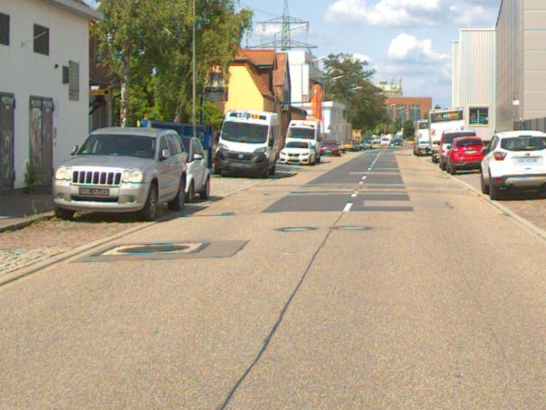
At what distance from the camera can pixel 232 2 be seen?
49908 millimetres

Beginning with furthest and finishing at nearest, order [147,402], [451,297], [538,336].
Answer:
[451,297]
[538,336]
[147,402]

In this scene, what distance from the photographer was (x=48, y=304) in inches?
455

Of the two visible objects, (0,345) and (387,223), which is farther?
(387,223)

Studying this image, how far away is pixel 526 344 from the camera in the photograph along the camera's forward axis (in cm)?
863

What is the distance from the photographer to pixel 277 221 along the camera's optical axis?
70.1ft

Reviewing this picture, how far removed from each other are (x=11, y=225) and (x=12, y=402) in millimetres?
12965

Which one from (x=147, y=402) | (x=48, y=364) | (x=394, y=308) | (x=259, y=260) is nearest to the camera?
(x=147, y=402)

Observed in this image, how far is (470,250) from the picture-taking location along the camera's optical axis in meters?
16.0

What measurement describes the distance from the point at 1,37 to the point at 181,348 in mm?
17847

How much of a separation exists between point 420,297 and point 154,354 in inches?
137

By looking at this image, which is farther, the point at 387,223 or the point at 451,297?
the point at 387,223

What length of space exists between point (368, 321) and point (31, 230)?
38.4 feet

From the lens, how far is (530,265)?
46.2 ft

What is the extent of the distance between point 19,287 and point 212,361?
569 cm

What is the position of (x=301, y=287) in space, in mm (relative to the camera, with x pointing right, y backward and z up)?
(312, -12125, -837)

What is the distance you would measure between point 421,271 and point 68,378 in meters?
6.30

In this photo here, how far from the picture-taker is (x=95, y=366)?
27.0 ft

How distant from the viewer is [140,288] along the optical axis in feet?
40.7

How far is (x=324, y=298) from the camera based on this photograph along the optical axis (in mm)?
11026

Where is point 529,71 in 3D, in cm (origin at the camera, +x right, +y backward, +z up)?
(1342, -5734, 662)

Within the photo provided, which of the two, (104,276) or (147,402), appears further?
(104,276)

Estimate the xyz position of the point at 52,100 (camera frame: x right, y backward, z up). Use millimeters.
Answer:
(-5495, -28976, 2517)
